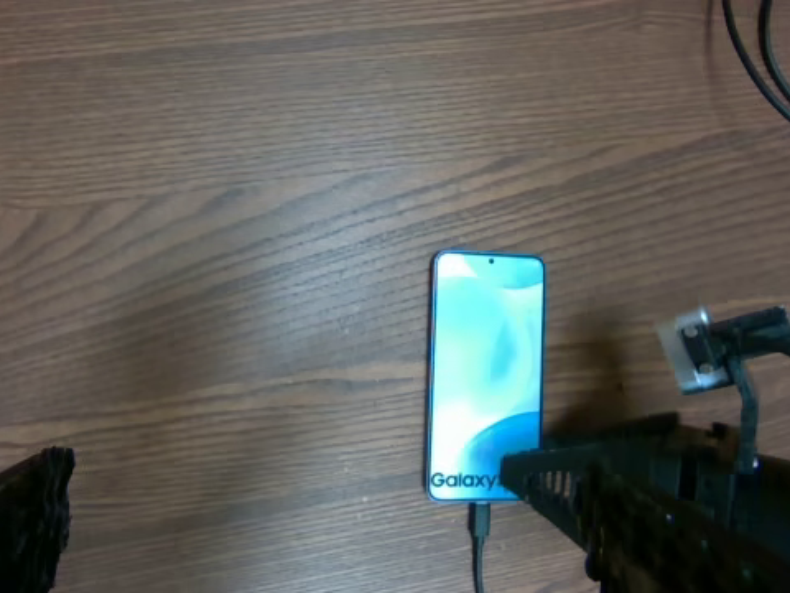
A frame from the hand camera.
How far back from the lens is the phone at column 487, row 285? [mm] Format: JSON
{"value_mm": 340}

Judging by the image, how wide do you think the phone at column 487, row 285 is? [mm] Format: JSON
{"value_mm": 75}

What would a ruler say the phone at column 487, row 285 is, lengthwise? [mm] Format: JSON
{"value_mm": 157}

